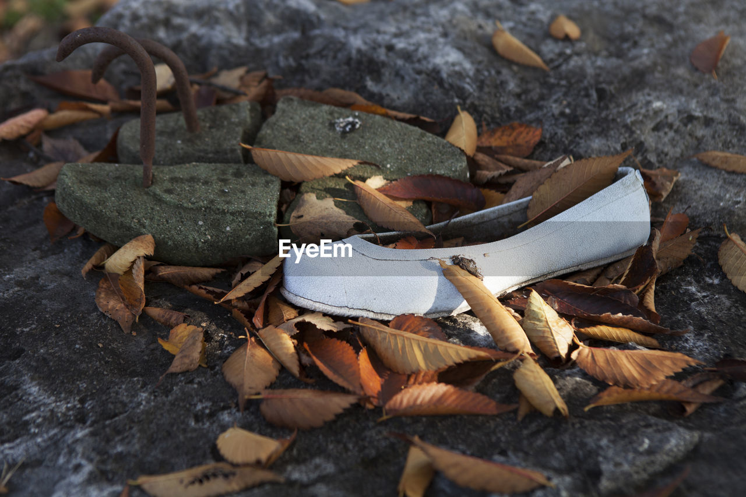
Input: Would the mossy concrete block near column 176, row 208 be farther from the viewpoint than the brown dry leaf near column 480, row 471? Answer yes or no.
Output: yes
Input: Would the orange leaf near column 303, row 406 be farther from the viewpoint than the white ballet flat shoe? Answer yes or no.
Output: no
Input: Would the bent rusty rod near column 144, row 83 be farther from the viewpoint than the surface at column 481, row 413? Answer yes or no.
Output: yes
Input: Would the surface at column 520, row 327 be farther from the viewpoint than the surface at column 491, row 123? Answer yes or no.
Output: no
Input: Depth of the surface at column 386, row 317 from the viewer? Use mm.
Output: 454
